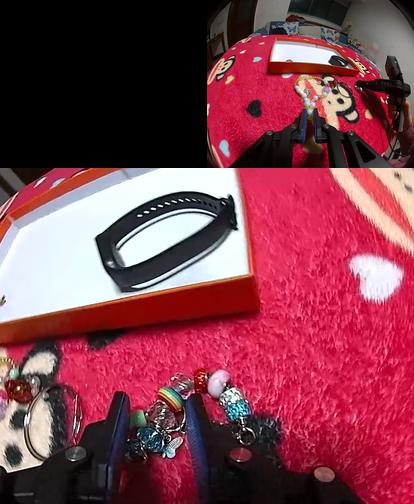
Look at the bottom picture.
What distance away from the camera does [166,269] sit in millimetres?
144

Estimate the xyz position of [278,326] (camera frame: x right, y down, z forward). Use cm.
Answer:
(3.2, -0.4, 12.0)

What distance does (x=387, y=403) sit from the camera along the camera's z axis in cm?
8.9

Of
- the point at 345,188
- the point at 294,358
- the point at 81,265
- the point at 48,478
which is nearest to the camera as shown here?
the point at 48,478

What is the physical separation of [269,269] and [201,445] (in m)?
0.091

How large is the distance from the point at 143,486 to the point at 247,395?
5.6 centimetres

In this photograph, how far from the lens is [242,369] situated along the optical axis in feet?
0.383

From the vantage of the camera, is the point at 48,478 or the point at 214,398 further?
the point at 214,398

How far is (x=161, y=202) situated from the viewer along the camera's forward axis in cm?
16.6

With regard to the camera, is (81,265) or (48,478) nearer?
(48,478)

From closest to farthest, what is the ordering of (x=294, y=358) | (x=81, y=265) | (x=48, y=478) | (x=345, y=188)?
(x=48, y=478) < (x=294, y=358) < (x=345, y=188) < (x=81, y=265)

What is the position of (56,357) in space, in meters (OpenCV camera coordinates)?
(-0.089, 0.014, 0.150)

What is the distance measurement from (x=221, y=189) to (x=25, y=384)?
17.9 centimetres

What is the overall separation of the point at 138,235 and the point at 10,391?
0.131 metres

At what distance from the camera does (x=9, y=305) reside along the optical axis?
0.638 feet

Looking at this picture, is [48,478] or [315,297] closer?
[48,478]

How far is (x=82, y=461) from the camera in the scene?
2.66 inches

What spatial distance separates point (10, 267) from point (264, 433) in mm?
275

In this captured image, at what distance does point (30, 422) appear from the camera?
0.435 ft

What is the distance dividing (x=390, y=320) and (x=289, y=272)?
0.054 meters

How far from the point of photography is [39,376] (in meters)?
0.147

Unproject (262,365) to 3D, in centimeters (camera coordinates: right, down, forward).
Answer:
(2.3, 1.2, 11.6)

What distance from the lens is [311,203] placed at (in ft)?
0.483
